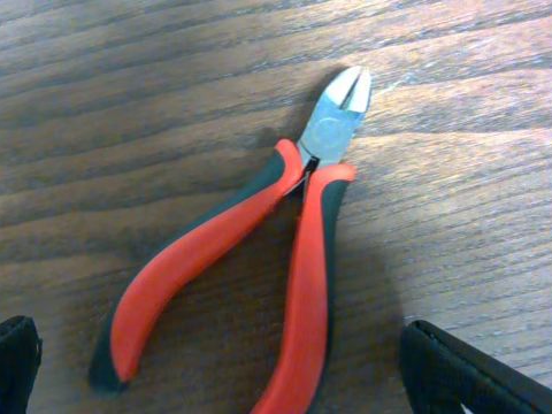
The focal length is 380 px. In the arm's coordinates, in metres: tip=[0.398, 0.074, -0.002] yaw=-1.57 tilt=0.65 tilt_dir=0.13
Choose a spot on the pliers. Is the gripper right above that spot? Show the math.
Pliers: at (304, 162)
Spot straight below the gripper: (220, 334)
Error right in the picture ≈ 0.023 m
Error up in the picture ≈ 0.047 m
Picture right, in the arm's axes = (cos(yaw), sin(yaw)) = (cos(-1.57), sin(-1.57)) = (0.001, -1.000)
Picture up, in the arm's axes = (-sin(yaw), cos(yaw)) = (1.000, 0.001)
Move = error right × picture right + error up × picture up = 0.023 × (0.001, -1.000) + 0.047 × (1.000, 0.001) = (0.047, -0.023) m
New position = tip + move = (0.398, 0.074) + (0.047, -0.023) = (0.445, 0.051) m
Length of the move = √(0.047² + (-0.023)²) = 0.052 m
Lined up (within 0.02 m)? 0.052 ≥ 0.02, so no
